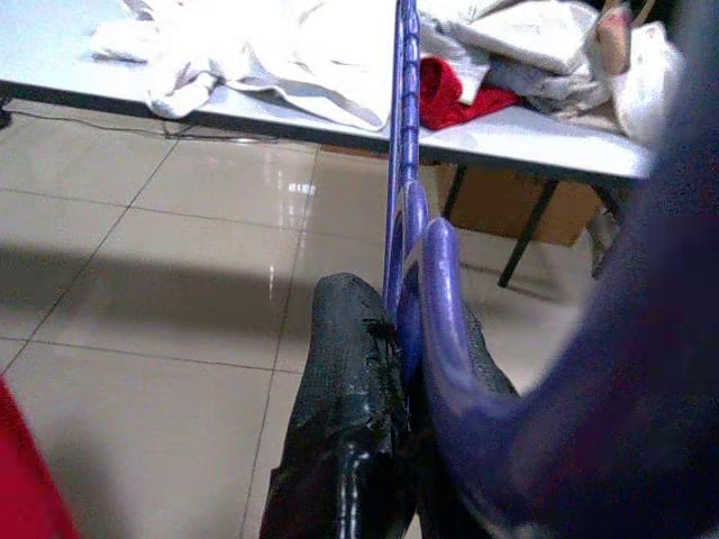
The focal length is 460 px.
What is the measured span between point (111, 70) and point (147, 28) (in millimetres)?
75

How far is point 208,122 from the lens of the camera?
0.438 m

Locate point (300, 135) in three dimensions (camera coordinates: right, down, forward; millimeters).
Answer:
(-54, -128, 444)

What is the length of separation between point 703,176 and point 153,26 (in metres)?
0.601

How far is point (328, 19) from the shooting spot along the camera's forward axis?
478 mm

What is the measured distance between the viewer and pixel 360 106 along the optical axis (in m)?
0.447

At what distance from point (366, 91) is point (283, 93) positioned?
8.3 cm

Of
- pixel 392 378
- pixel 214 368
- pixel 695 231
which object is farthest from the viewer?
pixel 214 368

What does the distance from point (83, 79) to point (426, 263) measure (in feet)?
1.647

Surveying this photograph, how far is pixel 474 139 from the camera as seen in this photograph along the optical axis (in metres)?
0.477

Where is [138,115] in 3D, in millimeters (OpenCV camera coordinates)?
(-207, -145, 434)

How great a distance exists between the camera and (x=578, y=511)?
5.0 cm

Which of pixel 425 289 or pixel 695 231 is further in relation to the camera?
pixel 425 289

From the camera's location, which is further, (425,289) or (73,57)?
(73,57)

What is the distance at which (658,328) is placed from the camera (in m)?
0.046

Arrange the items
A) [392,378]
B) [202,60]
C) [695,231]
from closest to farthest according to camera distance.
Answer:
1. [695,231]
2. [392,378]
3. [202,60]

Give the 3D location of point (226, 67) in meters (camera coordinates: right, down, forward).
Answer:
(-0.134, -0.205, 0.468)

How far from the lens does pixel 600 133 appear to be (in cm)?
54.9

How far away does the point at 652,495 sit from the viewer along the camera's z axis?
4.6 cm

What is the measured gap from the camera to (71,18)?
1.898 feet

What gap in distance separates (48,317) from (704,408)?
128.2 centimetres

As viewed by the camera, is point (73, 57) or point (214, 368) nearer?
point (73, 57)

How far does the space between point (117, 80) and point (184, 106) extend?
9.4 centimetres
